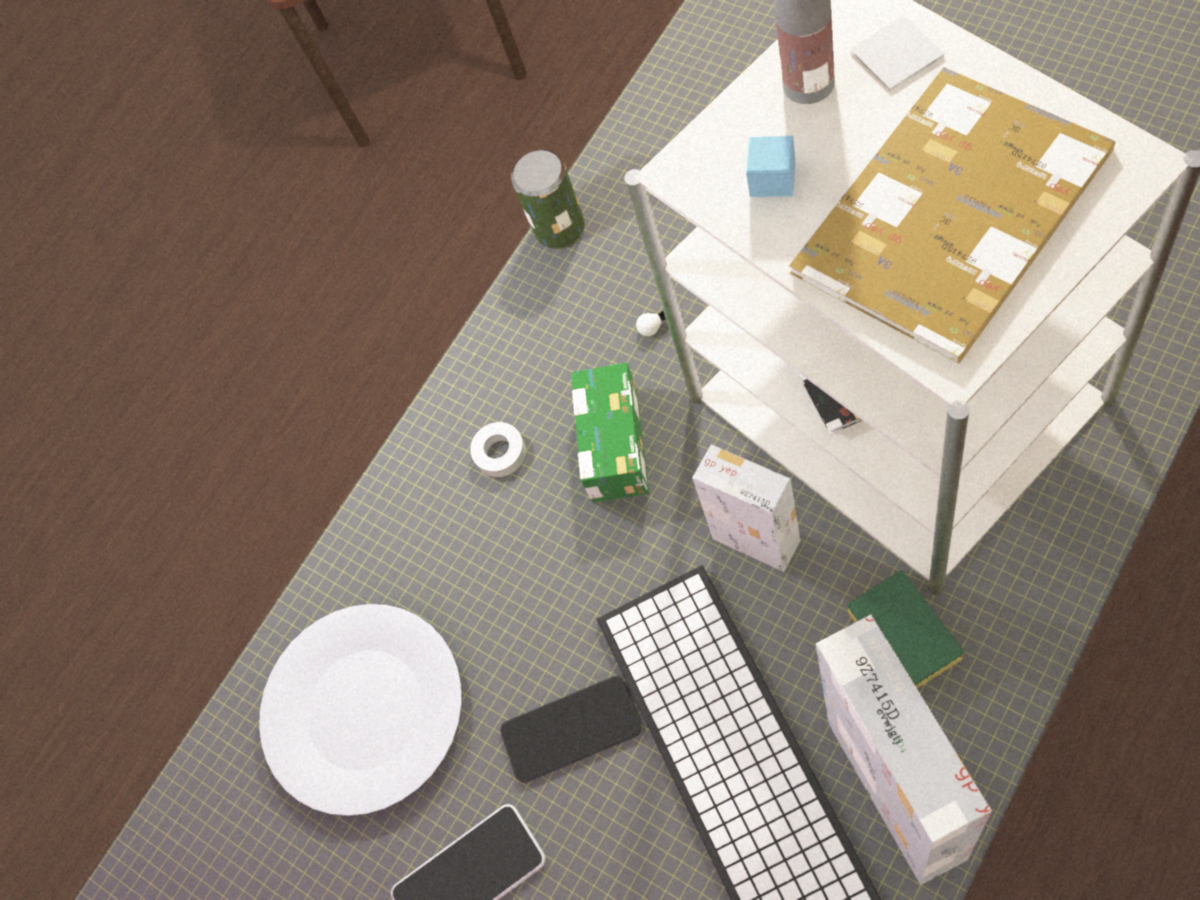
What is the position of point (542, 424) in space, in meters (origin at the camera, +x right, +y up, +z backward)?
(-0.068, 0.030, -1.523)

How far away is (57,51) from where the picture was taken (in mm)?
3182

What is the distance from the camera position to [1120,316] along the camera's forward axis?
1.436 metres

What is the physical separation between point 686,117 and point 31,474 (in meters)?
1.710

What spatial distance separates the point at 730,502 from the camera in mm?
1271

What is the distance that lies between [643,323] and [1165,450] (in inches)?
23.22

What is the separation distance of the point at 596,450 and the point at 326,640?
1.224 feet

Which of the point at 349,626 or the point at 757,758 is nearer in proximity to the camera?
the point at 757,758

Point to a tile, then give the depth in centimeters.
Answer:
(897,52), 110.7 centimeters

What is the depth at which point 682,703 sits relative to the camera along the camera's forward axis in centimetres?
133.7

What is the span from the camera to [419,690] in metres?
1.413

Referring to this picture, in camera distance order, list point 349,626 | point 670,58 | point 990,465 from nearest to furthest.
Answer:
point 990,465 → point 349,626 → point 670,58

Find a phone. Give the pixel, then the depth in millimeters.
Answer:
[477, 863], 1319 millimeters

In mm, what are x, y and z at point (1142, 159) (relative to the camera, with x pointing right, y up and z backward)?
(431, 231, -1023)

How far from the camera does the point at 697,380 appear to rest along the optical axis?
4.754 feet

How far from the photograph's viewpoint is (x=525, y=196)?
4.994 feet

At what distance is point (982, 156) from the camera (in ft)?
3.410

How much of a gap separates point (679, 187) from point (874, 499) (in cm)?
46.8

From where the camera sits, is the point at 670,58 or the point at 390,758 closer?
the point at 390,758
